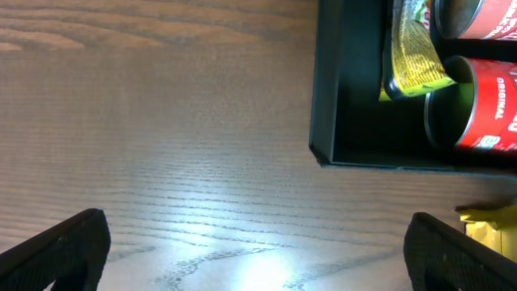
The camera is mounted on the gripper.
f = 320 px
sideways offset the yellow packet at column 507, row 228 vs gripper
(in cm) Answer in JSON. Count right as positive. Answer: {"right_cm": 19.5}
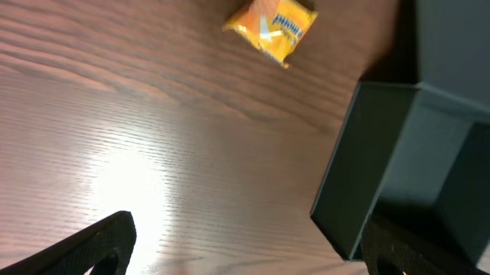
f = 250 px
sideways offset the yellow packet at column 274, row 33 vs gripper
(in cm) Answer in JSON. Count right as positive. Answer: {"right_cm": 2.5}
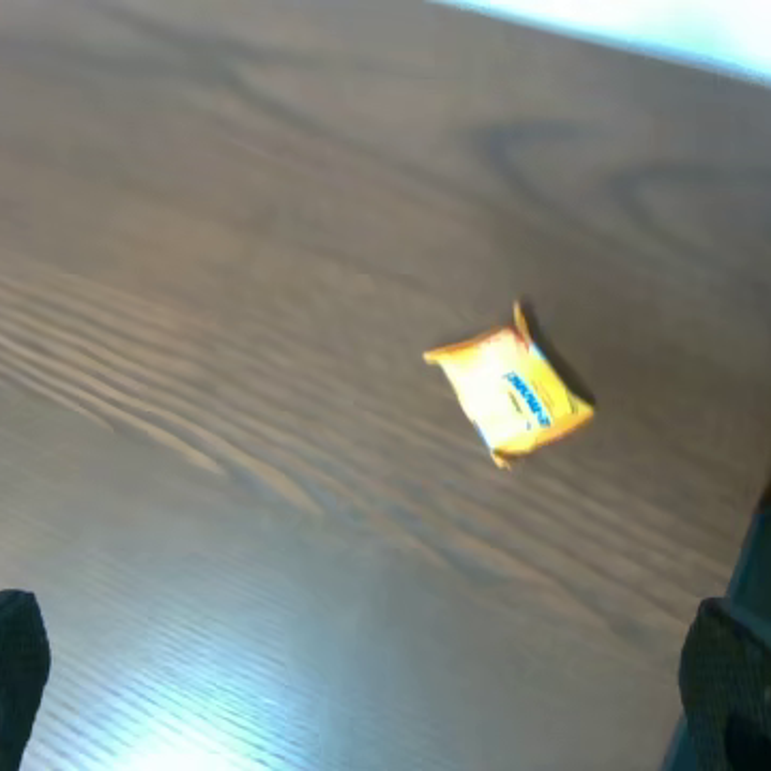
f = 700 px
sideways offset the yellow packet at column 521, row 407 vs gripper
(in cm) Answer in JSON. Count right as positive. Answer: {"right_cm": 8.5}
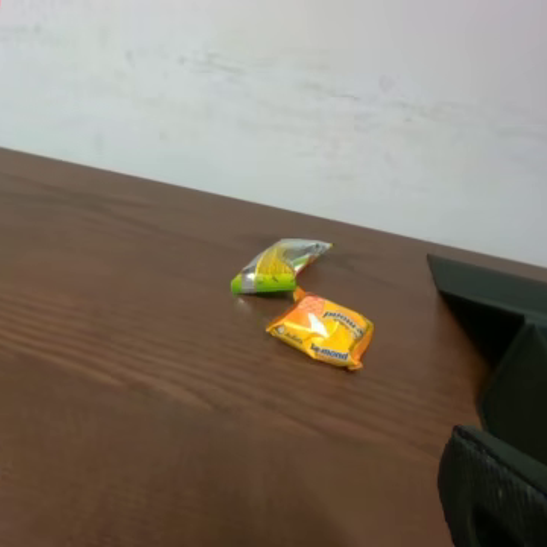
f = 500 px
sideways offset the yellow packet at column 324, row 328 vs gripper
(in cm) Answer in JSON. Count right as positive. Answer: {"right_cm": 8.6}
